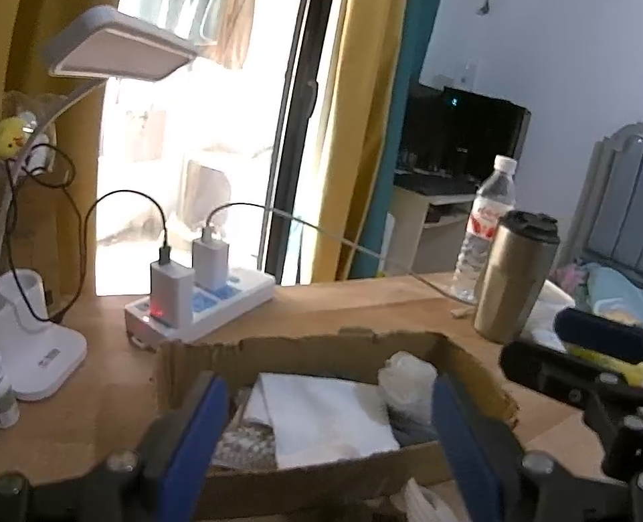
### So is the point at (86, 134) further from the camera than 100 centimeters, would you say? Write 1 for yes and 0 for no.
0

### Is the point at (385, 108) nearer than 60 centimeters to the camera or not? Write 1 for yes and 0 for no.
0

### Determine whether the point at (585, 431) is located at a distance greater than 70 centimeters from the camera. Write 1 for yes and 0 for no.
0

